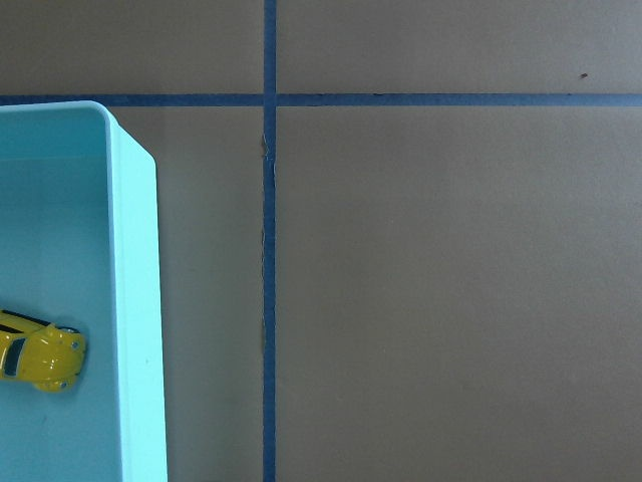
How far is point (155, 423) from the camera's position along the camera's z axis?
0.343 m

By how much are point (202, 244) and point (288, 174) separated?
9.0 cm

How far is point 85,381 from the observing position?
371mm

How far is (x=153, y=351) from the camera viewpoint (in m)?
0.349

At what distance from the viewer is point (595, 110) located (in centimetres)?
38.1

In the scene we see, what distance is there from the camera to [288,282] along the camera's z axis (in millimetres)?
377

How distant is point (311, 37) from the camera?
381 mm

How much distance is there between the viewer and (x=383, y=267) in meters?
0.378

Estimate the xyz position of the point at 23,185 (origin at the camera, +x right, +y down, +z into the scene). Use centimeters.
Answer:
(-24.2, -4.4, 37.5)

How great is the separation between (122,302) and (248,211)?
0.129m

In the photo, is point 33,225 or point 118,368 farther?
point 33,225

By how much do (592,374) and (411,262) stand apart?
6.81 inches

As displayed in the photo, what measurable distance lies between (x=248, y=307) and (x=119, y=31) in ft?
0.819

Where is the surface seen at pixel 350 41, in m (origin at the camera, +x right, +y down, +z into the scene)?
(0.023, -0.162, 0.381)

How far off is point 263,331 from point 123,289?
12.5 centimetres

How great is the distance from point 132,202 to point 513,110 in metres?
0.303

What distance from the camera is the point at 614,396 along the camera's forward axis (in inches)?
14.83

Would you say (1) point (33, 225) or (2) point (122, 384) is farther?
(1) point (33, 225)

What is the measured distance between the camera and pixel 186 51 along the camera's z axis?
1.246ft

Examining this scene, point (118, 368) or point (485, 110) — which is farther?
point (485, 110)

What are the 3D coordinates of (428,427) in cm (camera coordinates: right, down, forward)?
(8.6, 15.2, 37.5)
